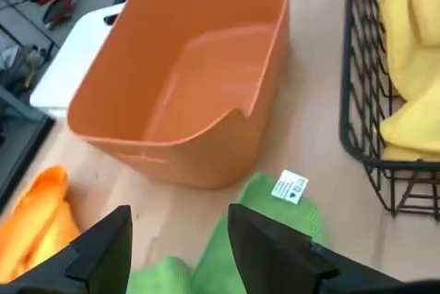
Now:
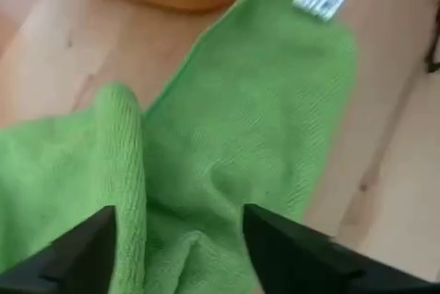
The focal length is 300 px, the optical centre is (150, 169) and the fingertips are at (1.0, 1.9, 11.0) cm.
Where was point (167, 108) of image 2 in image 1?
[206, 267]
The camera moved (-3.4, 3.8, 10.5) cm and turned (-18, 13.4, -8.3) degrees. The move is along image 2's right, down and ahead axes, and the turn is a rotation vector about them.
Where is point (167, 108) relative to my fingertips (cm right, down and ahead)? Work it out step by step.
Match in image 1: (206, 267)
Lens distortion: small
With the camera's turn undone = (206, 267) rotated by (18, -13.4, 8.3) degrees = (127, 170)
Shift in y = 170 - 108 = 62 px
Pixels from centre = 170 - 169 = 1 px
Depth = (focal length · move down - pixels from centre · move ahead) / shift = (300 · 3.8 - 1 · 10.5) / 62 = (1140 - 10.5) / 62 = 1129.5 / 62 = 18.2 cm
Right of the camera = (x - centre x) · depth / focal length = (167 - 150) · 18.2 / 300 = 1.0 cm
Down from the camera = (y - centre y) · depth / focal length = (108 - 169) · 18.2 / 300 = -3.7 cm
Offset = (right, down, depth) - fingertips = (1.0, -3.7, 18.2) - (1.0, 1.9, 11.0) = (0.0, -5.6, 7.2) cm
Would the fingertips close on that exact spot? no
